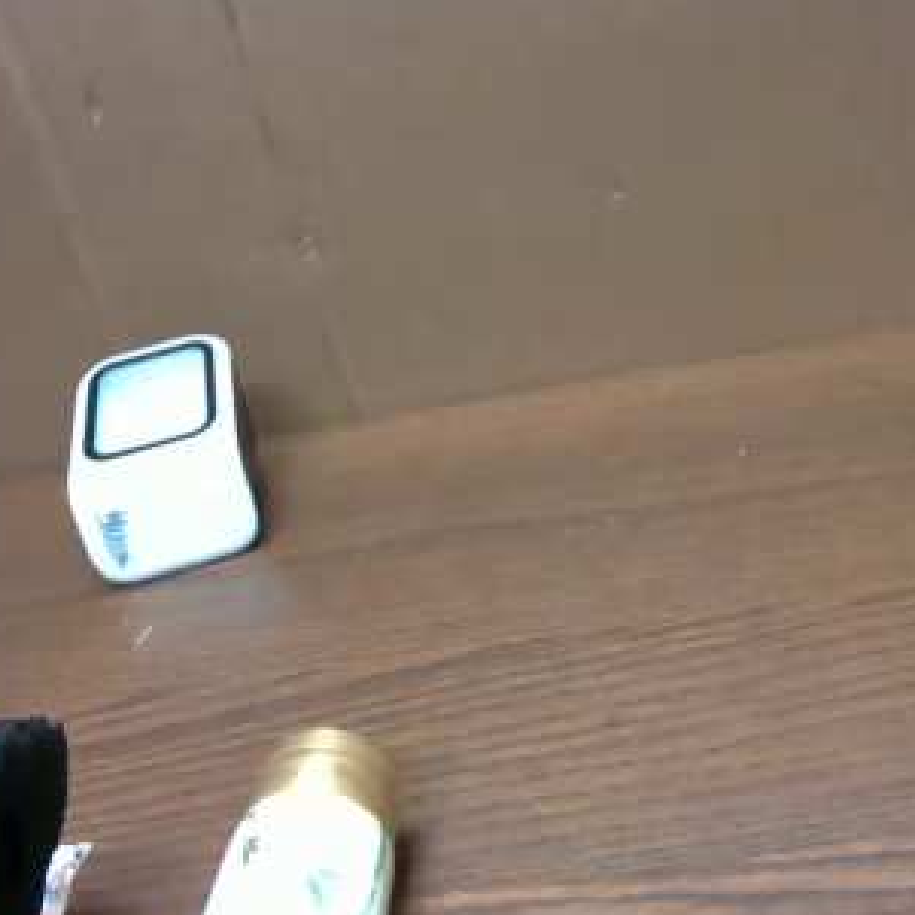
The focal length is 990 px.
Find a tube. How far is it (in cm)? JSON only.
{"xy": [302, 892], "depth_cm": 26.7}
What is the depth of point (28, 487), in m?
0.680
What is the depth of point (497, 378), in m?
0.657
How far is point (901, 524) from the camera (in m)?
0.439
